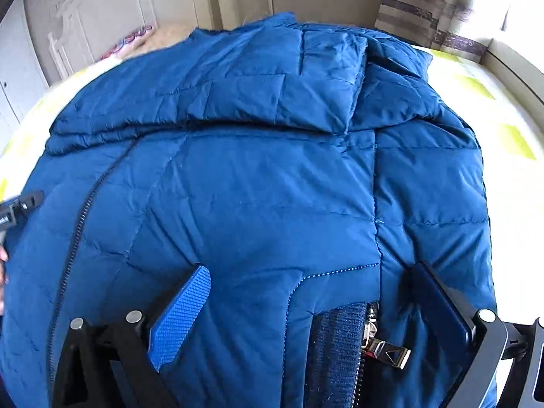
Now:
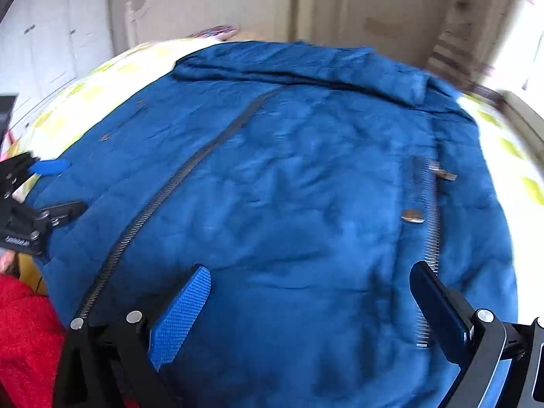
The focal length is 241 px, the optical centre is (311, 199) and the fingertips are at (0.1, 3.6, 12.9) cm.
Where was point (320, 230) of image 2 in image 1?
out of view
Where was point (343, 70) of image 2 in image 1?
[195, 91]
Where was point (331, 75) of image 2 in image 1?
[178, 110]
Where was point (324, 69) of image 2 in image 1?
[170, 99]
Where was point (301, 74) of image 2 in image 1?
[142, 120]
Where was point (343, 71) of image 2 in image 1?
[195, 94]
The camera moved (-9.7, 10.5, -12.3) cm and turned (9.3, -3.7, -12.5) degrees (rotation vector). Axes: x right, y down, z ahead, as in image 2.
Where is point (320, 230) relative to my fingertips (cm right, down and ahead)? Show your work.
Same point in image 1: out of view, so can't triangulate
Estimated depth ≈ 14.1 cm
Right of the camera = (x - centre x) * depth / focal length = (320 - 311) * 14.1 / 241 = 0.5 cm
Down from the camera = (y - centre y) * depth / focal length = (230 - 199) * 14.1 / 241 = 1.8 cm
Offset = (right, down, depth) - fingertips = (0.5, 1.8, 14.1) - (0.1, 3.6, 12.9) = (0.4, -1.8, 1.2) cm
Between the fingers? no
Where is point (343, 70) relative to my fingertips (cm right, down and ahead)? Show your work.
Same point in image 1: (195, 91)
Lens distortion: too large to triangulate
Estimated depth ≈ 28.9 cm
Right of the camera ≈ 4.2 cm
Down from the camera ≈ -17.5 cm
Offset = (right, down, depth) - fingertips = (4.2, -17.5, 28.9) - (0.1, 3.6, 12.9) = (4.1, -21.1, 16.0) cm
Between the fingers? no
